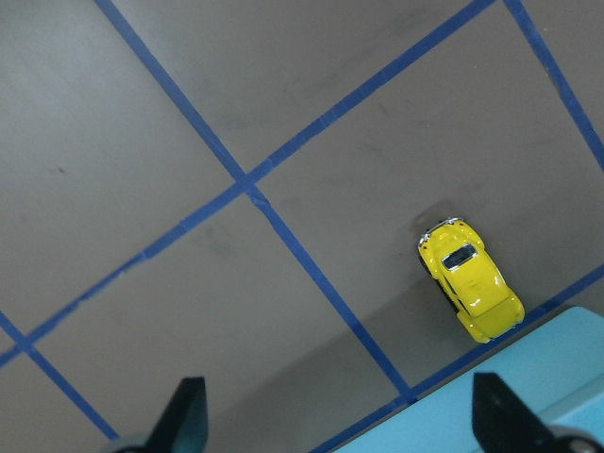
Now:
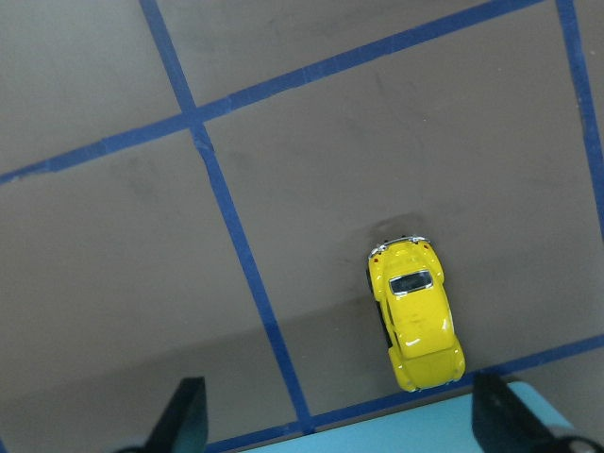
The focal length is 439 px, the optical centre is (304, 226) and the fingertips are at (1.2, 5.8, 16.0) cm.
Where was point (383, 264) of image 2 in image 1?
[432, 249]
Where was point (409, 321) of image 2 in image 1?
[468, 287]
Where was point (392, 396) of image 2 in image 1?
[471, 352]
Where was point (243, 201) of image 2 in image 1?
[303, 234]
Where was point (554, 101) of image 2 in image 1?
[527, 76]
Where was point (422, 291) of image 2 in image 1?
[470, 260]
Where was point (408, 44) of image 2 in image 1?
[396, 72]
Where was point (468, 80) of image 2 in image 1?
[453, 83]
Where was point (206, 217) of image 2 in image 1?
[278, 256]
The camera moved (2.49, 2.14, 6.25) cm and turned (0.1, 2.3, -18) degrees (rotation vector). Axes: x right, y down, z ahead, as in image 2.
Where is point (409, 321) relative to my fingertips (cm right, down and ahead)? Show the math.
Match in image 1: (468, 287)
Lens distortion: small
Without the rotation = (468, 287) rotated by (-0.1, -2.3, 18) degrees = (422, 331)
Parallax in x = 422 - 409 = 13 px
Pixels from centre = 422 - 304 = 118 px
Depth = (focal length * move right - pixels from centre * move ahead) / parallax = (439 * 2.49 - 118 * 6.25) / 13 = (1093.11 - 737.5) / 13 = 355.61 / 13 = 27.4 cm
Right of the camera = (x - centre x) * depth / focal length = (409 - 304) * 27.4 / 439 = 6.6 cm
Down from the camera = (y - centre y) * depth / focal length = (321 - 226) * 27.4 / 439 = 5.9 cm
Offset = (right, down, depth) - fingertips = (6.6, 5.9, 27.4) - (1.2, 5.8, 16.0) = (5.4, 0.1, 11.4) cm
Between the fingers? no
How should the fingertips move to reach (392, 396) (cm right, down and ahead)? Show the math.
Match in image 1: (471, 352)
Lens distortion: small, but the point shifts too little to triangulate reliably
Depth ≈ 32.4 cm
Right of the camera = (x - centre x) * depth / focal length = (392 - 304) * 32.4 / 439 = 6.5 cm
Down from the camera = (y - centre y) * depth / focal length = (396 - 226) * 32.4 / 439 = 12.5 cm
Offset = (right, down, depth) - fingertips = (6.5, 12.5, 32.4) - (1.2, 5.8, 16.0) = (5.3, 6.7, 16.4) cm
Between the fingers? no
